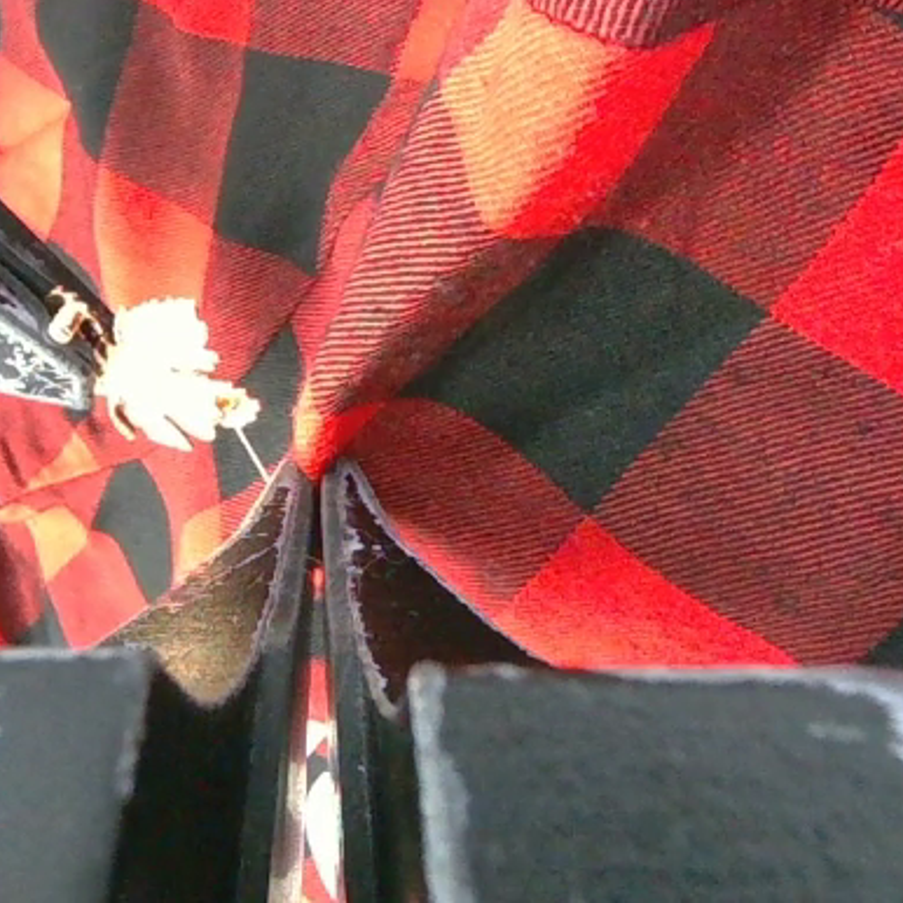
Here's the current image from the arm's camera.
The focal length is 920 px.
How far must I translate sideways so my jaws align with the cloth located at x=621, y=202? (Unit: cm) No need to be exact.

Right 4 cm

